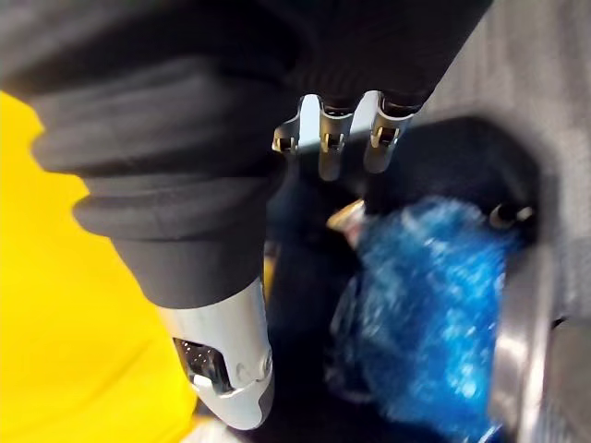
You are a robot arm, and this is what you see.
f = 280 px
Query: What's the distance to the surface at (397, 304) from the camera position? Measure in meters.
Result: 0.37
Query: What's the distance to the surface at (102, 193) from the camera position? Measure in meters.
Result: 0.05
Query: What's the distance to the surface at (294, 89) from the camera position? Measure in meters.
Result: 0.06
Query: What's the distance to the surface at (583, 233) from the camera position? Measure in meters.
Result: 0.44
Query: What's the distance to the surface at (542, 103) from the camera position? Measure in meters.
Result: 0.52
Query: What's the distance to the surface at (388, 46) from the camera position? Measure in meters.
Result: 0.07
